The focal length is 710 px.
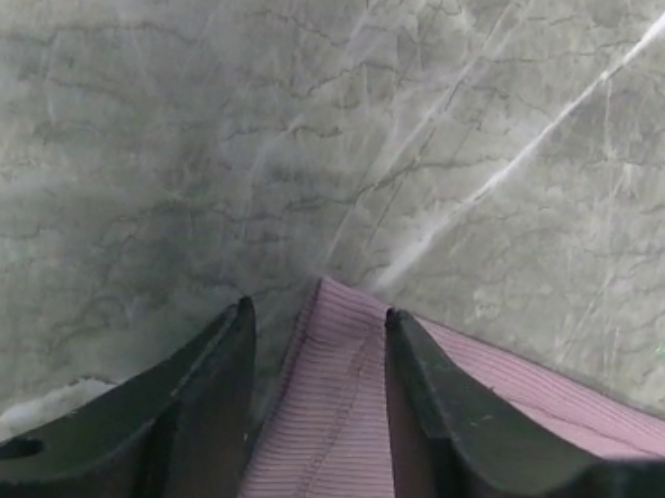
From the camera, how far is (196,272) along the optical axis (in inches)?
5.85

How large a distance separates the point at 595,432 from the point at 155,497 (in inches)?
6.14

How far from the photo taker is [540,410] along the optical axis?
18.9 centimetres

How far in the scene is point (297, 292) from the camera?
0.517ft

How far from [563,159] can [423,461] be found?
11.6cm

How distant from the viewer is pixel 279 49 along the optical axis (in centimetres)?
14.5

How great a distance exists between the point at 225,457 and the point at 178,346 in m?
0.04

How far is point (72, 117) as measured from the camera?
0.13 metres

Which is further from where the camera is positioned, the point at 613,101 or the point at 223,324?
the point at 613,101

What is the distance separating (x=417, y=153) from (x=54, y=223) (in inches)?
3.12

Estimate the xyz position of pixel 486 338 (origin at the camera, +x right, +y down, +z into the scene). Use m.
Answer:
(0.039, 0.023, 0.179)

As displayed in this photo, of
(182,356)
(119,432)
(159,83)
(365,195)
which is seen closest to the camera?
(119,432)

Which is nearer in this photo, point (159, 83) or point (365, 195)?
point (159, 83)

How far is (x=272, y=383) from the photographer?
0.525 ft

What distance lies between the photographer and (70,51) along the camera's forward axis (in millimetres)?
131

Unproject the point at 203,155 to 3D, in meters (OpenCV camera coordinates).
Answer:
(-0.026, -0.019, 0.144)

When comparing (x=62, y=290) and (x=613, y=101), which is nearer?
(x=62, y=290)

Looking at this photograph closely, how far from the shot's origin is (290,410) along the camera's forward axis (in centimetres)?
16.3

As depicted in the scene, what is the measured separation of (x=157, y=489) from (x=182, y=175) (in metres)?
0.08

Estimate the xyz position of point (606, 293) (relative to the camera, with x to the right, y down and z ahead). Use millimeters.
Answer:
(75, 12, 190)

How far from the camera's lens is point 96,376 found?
14.5 cm

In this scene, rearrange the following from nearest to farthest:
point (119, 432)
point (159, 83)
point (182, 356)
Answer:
point (119, 432), point (182, 356), point (159, 83)
